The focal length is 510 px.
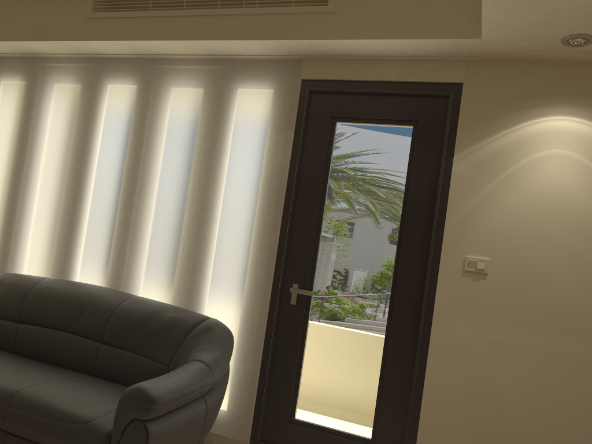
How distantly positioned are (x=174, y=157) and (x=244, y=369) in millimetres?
1527

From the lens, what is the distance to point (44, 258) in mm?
3917

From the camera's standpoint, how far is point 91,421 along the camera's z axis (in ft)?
8.02

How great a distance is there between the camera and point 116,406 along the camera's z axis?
2607 millimetres

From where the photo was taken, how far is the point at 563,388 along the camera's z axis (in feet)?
8.82

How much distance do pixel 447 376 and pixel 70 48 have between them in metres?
3.46

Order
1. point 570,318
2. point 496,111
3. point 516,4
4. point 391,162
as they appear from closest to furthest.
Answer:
point 516,4 → point 570,318 → point 496,111 → point 391,162

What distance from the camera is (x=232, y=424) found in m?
3.28

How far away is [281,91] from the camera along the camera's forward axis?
337 cm

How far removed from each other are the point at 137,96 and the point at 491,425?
316cm

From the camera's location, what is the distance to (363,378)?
3.10 meters

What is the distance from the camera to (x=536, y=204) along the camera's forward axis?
2.81 meters

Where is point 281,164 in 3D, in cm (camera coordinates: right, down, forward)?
(-10, -37, 333)

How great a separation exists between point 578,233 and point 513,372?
819 millimetres

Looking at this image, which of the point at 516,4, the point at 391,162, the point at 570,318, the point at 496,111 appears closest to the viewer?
the point at 516,4

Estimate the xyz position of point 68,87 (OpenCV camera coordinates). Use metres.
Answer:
(-1.77, -1.05, 3.99)

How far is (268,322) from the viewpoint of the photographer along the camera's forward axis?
3.28m

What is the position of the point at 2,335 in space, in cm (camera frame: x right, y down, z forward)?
(-194, 75, 340)

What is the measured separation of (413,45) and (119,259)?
2443mm

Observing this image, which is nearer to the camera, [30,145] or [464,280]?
[464,280]

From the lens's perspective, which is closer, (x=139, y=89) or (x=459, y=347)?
(x=459, y=347)

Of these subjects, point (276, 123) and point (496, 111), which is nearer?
point (496, 111)

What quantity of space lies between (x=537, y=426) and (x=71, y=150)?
11.9 ft
